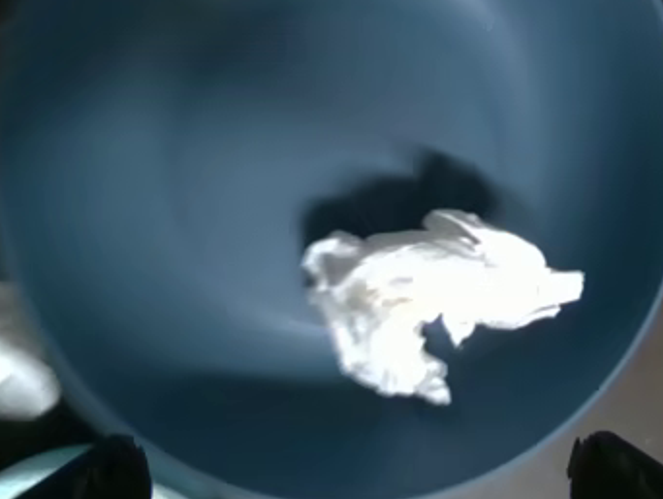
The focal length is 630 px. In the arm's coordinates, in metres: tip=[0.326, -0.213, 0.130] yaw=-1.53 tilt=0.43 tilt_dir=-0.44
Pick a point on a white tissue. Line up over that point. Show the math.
White tissue: pixel (460, 272)
Spot straight below the gripper: (277, 311)
Offset right in the image ≈ 0.052 m
Offset up in the image ≈ 0.017 m
Image right, in the arm's axes = (cos(yaw), sin(yaw)) = (cos(-1.53), sin(-1.53)) = (0.041, -0.999)
Image up, in the arm's axes = (-sin(yaw), cos(yaw)) = (0.999, 0.041)
Move = offset right · image right + offset up · image up = 0.052 · (0.041, -0.999) + 0.017 · (0.999, 0.041) = (0.019, -0.051) m
Goal = tip + move = (0.326, -0.213) + (0.019, -0.051) = (0.345, -0.264) m
Length of the move = √(0.019² + (-0.051)²) = 0.054 m
Lined up to begin with (within 0.02 m)? 0.054 ≥ 0.02, so no
